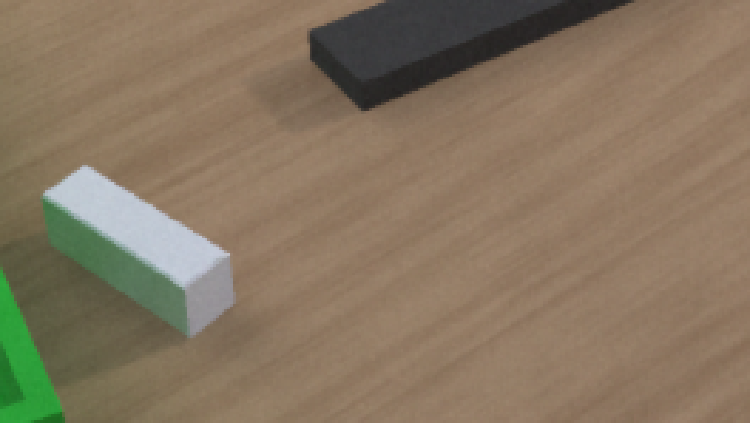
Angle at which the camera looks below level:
43 degrees
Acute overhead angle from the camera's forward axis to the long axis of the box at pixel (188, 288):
49 degrees
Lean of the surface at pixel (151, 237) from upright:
90 degrees
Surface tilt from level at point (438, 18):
0 degrees
